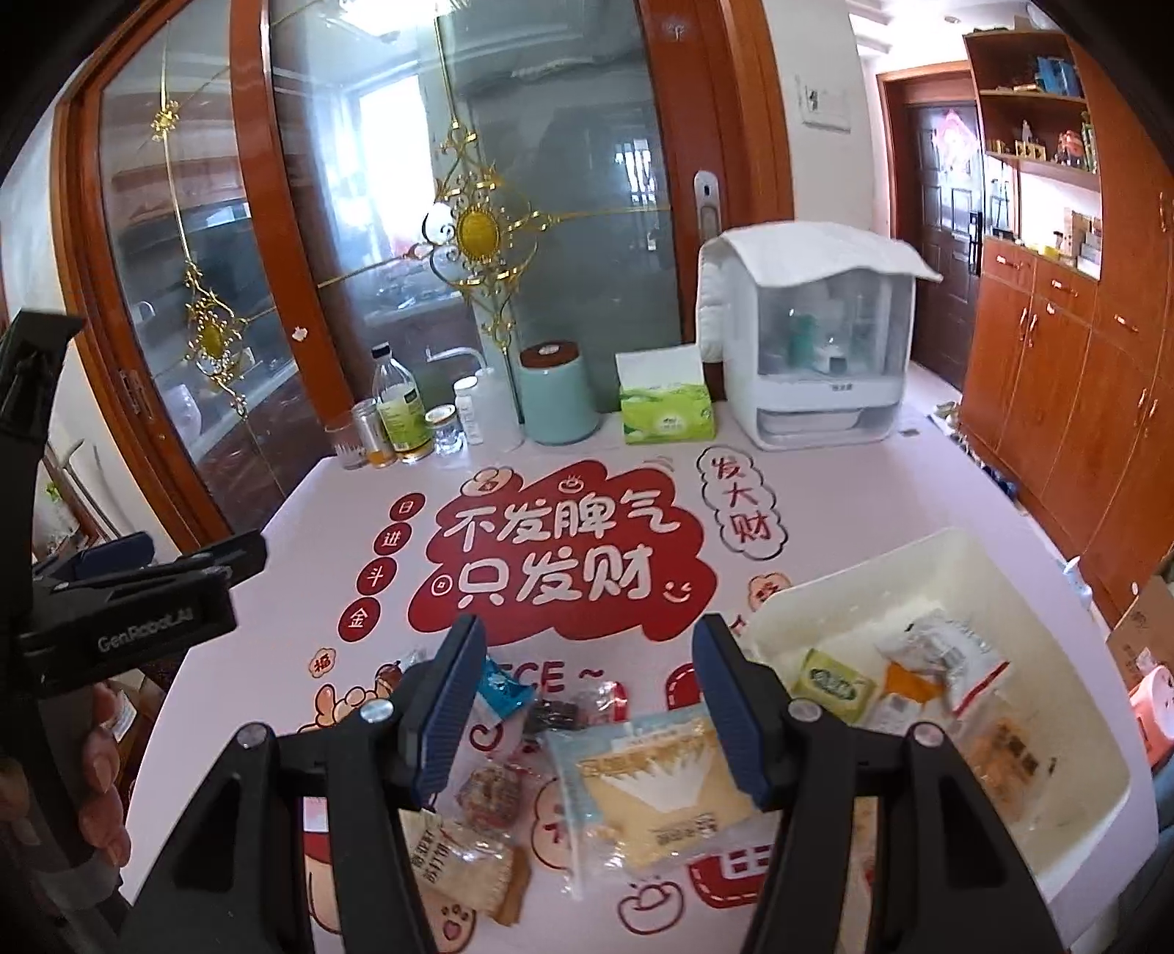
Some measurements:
I'm curious how wide the tissue box at pixel (x=666, y=411) is. (in m) Format: JSON -> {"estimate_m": 0.127}
In terms of distance to the camera, which is greater: the tissue box at pixel (x=666, y=411) or the pale yellow snack pack at pixel (x=660, y=800)? Format: JSON -> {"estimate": "tissue box"}
